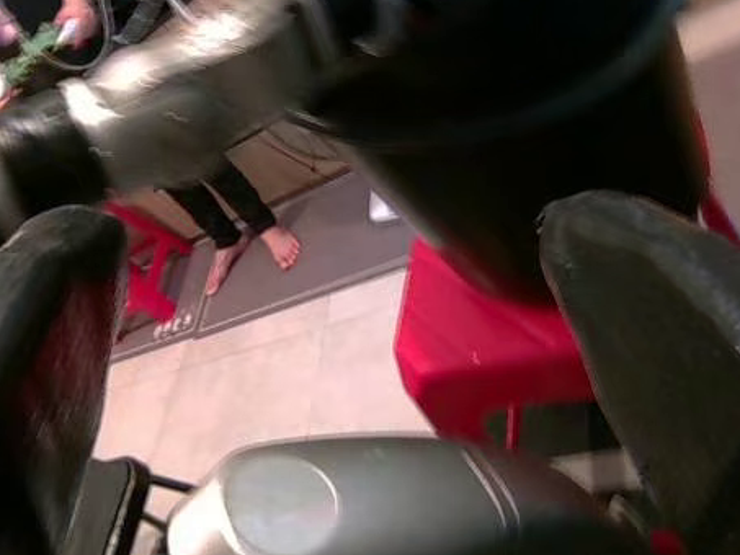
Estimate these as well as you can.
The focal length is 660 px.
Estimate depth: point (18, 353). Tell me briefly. Looks like 0.061 m.
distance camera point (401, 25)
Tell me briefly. 0.316 m.
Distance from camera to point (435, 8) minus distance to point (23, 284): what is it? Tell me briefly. by 0.249 m
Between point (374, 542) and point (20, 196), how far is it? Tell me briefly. Around 0.228 m, point to point.
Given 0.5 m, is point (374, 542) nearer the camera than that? Yes
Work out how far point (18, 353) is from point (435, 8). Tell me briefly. Roughly 0.297 m.
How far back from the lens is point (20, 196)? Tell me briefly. I'd estimate 0.269 m.
